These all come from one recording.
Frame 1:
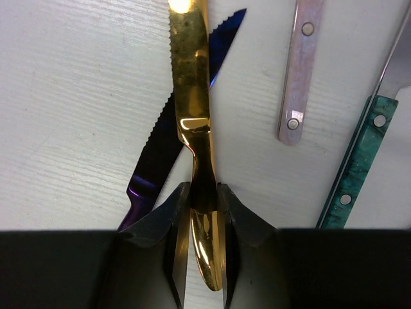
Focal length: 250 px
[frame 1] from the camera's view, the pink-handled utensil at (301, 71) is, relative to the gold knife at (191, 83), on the right.
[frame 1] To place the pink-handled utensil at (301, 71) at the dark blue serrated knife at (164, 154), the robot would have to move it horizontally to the left in the image.
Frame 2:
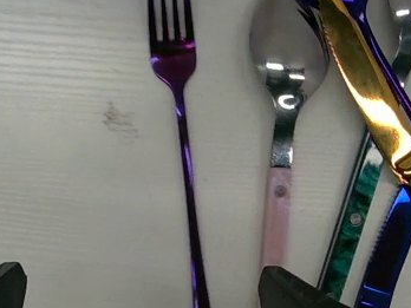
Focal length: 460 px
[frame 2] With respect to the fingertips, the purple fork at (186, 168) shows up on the right side of the frame.
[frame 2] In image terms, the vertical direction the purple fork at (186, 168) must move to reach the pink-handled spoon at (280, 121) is up.
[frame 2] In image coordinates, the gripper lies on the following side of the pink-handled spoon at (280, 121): left.
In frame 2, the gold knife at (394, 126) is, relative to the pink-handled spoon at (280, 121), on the right.
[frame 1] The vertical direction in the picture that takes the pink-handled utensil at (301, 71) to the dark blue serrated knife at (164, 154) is down.
